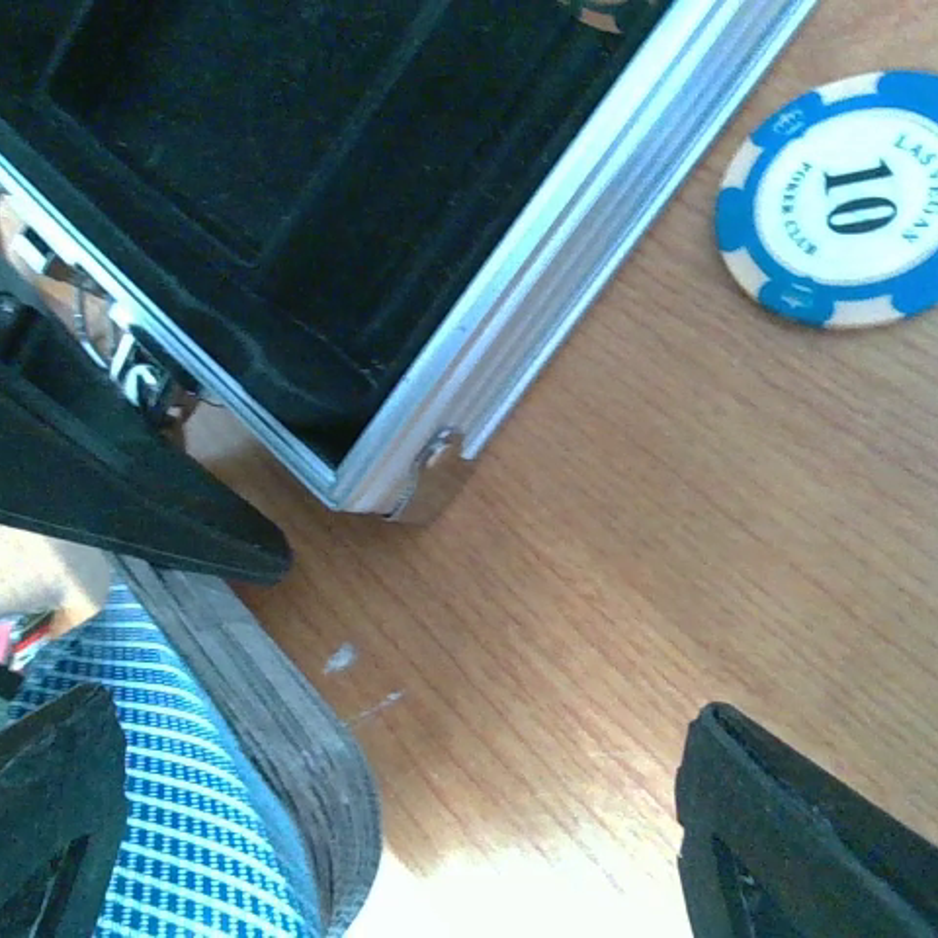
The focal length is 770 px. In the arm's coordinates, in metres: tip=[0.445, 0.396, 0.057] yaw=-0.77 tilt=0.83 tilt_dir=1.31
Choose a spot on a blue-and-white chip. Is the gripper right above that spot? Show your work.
Blue-and-white chip: pixel (870, 200)
Where the gripper would land: (524, 700)
Error right in the picture ~ 0.060 m
Error up in the picture ~ 0.075 m
Picture right, in the arm's axes = (cos(yaw), sin(yaw)) = (cos(-0.77), sin(-0.77)) = (0.718, -0.696)
Picture up, in the arm's axes = (-sin(yaw), cos(yaw)) = (0.696, 0.718)
Move = error right * picture right + error up * picture up = 0.060 * (0.718, -0.696) + 0.075 * (0.696, 0.718) = (0.095, 0.012) m
Goal = tip + move = (0.445, 0.396) + (0.095, 0.012) = (0.540, 0.408) m
Length of the move = sqrt(0.095**2 + 0.012**2) = 0.096 m
Lined up (within 0.02 m)? 0.096 >= 0.02, so no
